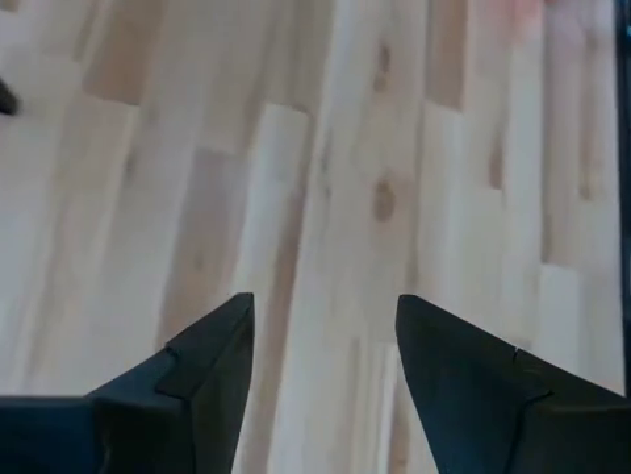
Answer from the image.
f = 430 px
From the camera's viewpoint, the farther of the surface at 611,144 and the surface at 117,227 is the surface at 611,144.
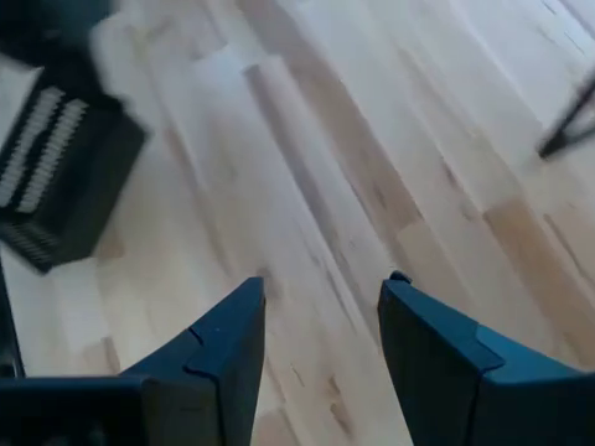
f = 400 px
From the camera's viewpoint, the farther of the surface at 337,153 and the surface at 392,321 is the surface at 337,153.
